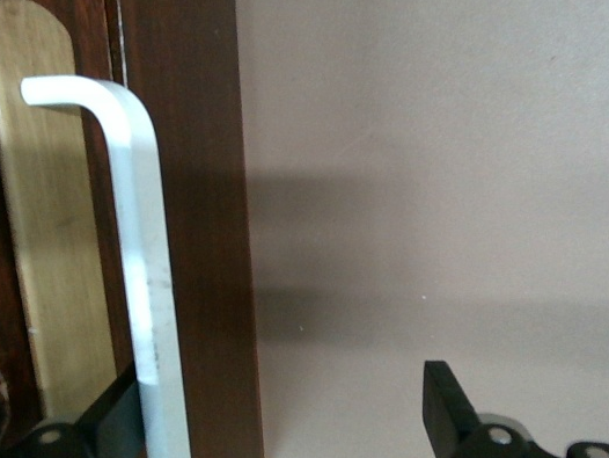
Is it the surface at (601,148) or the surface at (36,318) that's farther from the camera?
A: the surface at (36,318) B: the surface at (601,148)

B: the surface at (601,148)

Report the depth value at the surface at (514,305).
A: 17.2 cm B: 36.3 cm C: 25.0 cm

C: 25.0 cm

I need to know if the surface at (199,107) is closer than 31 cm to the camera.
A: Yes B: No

A: Yes

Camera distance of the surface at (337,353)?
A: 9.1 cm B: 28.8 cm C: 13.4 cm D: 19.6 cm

B: 28.8 cm

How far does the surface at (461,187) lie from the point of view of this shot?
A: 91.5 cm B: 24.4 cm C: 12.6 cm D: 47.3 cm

B: 24.4 cm

